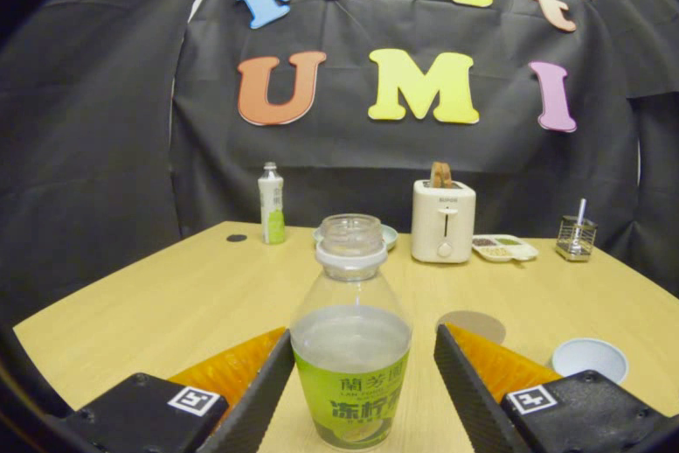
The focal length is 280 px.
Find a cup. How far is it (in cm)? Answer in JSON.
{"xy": [575, 234], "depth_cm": 52.9}
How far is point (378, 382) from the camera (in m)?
0.107
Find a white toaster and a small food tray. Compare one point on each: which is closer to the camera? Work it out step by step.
White toaster: at (443, 215), depth ≈ 51.3 cm
Small food tray: at (502, 247), depth ≈ 59.8 cm
Depths: 51.3 < 59.8
Answer: white toaster
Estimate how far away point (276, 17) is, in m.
0.728
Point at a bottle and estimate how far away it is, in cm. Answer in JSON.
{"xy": [349, 331], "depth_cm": 11.0}
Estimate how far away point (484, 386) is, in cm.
8.1
